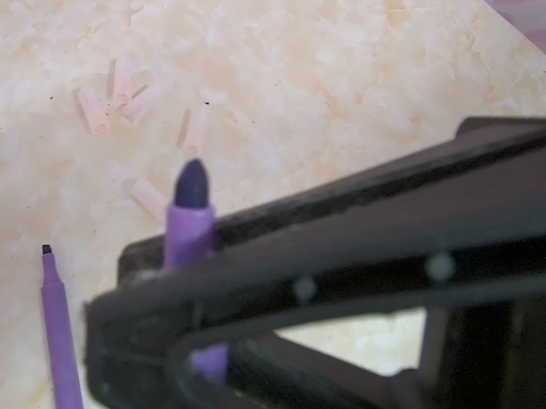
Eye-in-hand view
Could you check if the point at (x=52, y=328) is closer to the camera than 10 centimeters? Format: JSON
=> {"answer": false}
Tell me how far into the scene the point at (x=109, y=15) sits, measured from the camera. I need it in centimeters. Format: JSON
=> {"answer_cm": 34.6}
Q: distance between the point at (x=215, y=151) and the point at (x=114, y=111)? I need it in centimeters. Format: JSON
=> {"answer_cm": 8.9}
